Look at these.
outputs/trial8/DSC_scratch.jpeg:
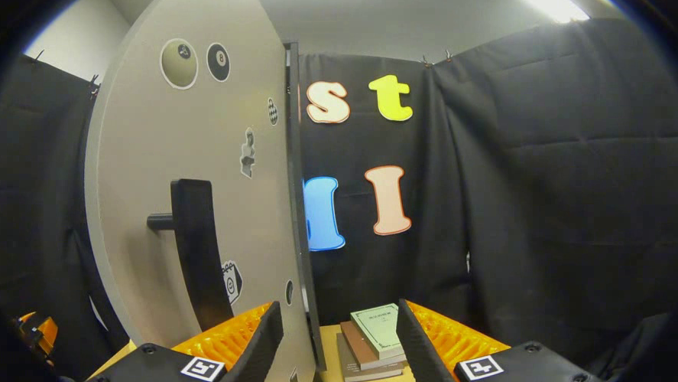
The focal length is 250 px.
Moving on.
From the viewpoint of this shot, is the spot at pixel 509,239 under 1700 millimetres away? yes
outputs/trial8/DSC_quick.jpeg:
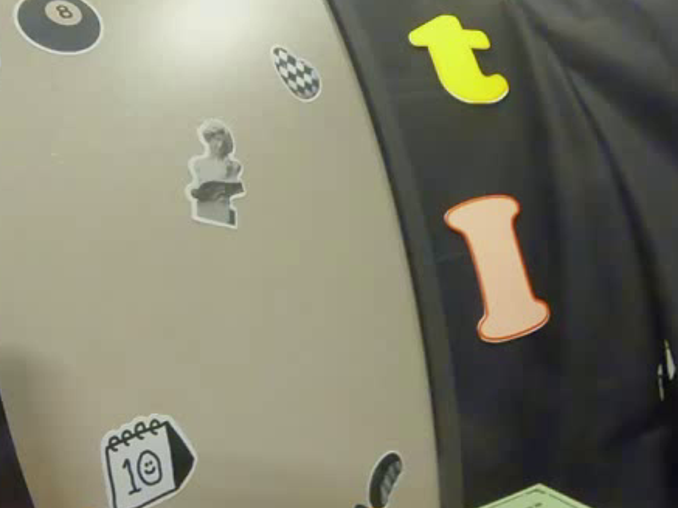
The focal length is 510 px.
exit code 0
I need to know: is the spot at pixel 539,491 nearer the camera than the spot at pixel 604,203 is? yes
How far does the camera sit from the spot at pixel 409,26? 981 millimetres
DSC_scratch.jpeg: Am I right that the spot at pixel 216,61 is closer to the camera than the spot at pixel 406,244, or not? yes
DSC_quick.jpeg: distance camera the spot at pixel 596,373 860 millimetres
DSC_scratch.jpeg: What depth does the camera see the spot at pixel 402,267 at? 904 millimetres
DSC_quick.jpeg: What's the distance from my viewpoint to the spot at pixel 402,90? 932 millimetres
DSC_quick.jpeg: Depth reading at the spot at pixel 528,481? 817 millimetres
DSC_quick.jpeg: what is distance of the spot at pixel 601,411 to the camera 846 millimetres
